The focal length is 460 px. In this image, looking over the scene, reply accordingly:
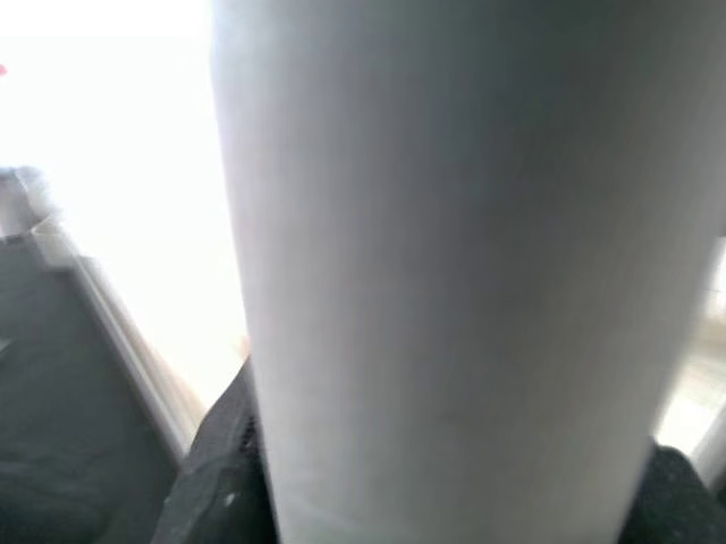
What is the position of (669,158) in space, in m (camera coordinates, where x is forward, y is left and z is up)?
(0.043, -0.029, 0.010)

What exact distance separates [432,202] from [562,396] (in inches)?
1.10

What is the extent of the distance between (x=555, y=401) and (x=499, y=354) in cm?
1.0

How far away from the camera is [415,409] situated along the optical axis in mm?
53

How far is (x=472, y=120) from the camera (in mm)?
40

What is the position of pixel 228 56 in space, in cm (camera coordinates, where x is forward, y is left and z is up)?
(4.3, 1.3, 2.0)

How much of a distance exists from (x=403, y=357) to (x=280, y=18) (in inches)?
1.38

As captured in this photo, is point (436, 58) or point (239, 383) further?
point (239, 383)

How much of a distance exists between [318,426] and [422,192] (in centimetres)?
3.3

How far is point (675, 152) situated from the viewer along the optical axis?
43 mm

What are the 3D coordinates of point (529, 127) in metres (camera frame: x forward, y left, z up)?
(0.040, -0.014, 0.012)

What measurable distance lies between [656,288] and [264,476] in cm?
5.5

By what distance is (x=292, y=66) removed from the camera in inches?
1.61

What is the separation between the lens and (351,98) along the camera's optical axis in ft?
0.133

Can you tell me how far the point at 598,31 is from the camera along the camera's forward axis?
3.7 centimetres

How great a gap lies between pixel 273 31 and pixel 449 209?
22 millimetres

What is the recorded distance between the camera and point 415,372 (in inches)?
1.98

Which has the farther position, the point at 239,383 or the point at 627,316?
the point at 239,383

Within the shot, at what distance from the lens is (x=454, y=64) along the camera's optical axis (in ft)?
0.126

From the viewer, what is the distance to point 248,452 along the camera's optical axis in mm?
64
